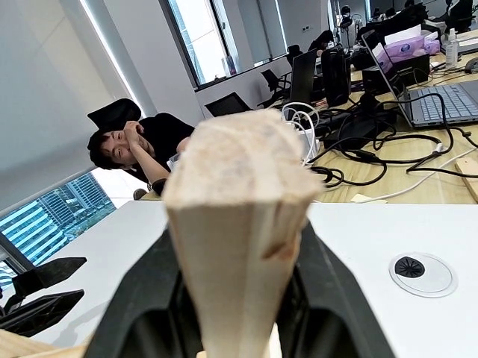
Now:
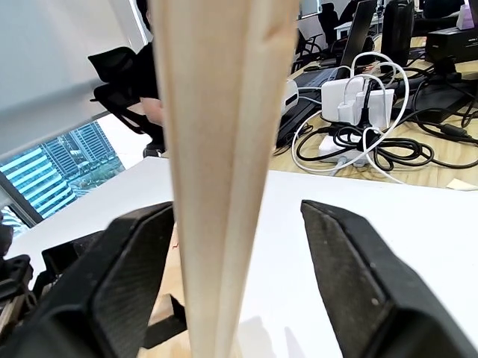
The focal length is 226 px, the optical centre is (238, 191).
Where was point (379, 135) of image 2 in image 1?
[306, 165]
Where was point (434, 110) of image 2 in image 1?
[352, 139]
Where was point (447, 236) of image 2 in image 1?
[337, 239]
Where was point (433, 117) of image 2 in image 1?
[355, 144]
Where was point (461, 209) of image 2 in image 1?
[352, 218]
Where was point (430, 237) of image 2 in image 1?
[326, 241]
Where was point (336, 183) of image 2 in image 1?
hidden
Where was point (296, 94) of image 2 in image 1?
hidden
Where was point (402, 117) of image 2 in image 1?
[332, 146]
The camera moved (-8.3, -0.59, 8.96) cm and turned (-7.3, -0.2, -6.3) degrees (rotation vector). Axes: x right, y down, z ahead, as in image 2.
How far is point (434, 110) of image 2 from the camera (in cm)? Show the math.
Match in image 1: (352, 139)
Lens distortion: small
Corrected for the turn = (352, 139) rotated by (7.3, 0.2, 6.3) degrees = (364, 121)
Disparity in x = 364 - 434 = -70 px
Pixels from centre = 364 - 238 = 126 px
Depth = (focal length * move right - pixels from centre * move ahead) / disparity = (226 * (-8.3) - 126 * 8.96) / (-70) = (-1875.8 - 1128.96) / (-70) = -3004.76 / (-70) = 42.9 cm
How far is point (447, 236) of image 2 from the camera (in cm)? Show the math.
Match in image 1: (337, 239)
Lens distortion: small
Corrected for the turn = (337, 239) rotated by (7.3, 0.2, 6.3) degrees = (332, 220)
Disparity in x = 332 - 447 = -115 px
Pixels from centre = 332 - 238 = 94 px
Depth = (focal length * move right - pixels from centre * move ahead) / disparity = (226 * (-8.3) - 94 * 8.96) / (-115) = (-1875.8 - 842.24) / (-115) = -2718.04 / (-115) = 23.6 cm
